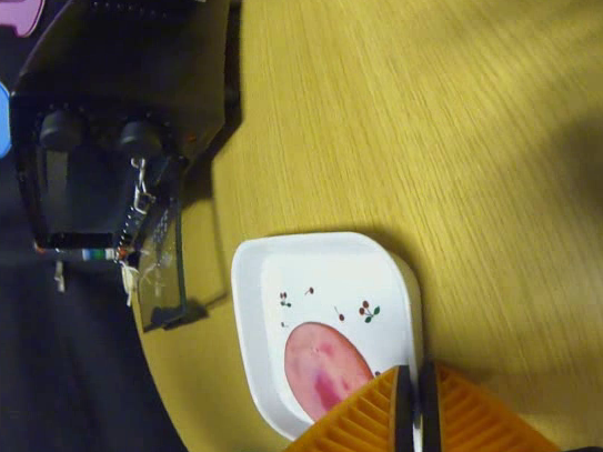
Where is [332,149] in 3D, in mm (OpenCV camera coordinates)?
(16, -49, 200)

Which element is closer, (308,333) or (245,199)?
(308,333)

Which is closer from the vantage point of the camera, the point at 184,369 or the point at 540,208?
the point at 540,208

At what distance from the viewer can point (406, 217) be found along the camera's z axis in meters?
0.162

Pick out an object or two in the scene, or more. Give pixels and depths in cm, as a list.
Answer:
- wooden tabletop (586,140): 9.6 cm
- white plate (321,272): 20.3 cm
- black toaster oven (126,107): 23.3 cm

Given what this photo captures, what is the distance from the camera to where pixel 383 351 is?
0.166 meters

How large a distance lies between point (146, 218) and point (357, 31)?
295 millimetres

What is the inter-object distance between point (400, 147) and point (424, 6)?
0.290ft

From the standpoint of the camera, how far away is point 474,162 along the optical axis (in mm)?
134

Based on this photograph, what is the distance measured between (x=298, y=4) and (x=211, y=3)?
0.455ft

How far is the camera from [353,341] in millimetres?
183

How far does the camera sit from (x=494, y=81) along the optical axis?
123 mm

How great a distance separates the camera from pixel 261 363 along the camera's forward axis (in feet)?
0.802

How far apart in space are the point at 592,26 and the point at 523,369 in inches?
6.53

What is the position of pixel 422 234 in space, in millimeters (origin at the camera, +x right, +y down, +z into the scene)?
(53, 5, 155)

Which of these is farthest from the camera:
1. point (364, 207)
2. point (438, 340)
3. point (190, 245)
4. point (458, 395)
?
point (190, 245)

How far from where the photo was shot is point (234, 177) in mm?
286

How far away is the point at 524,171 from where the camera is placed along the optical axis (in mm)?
117
